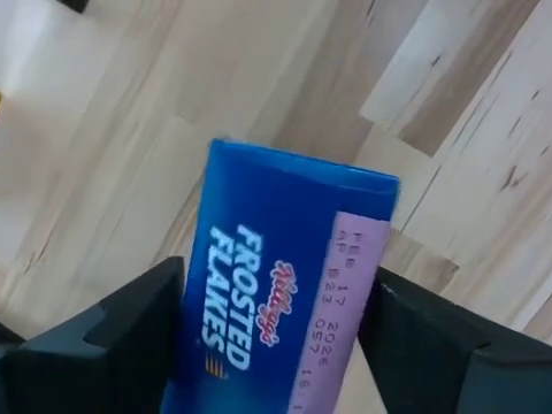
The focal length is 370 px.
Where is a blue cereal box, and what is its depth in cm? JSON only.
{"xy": [296, 212], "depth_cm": 7.6}
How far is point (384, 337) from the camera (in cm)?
8.4
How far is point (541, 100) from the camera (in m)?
0.180
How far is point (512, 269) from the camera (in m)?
0.191
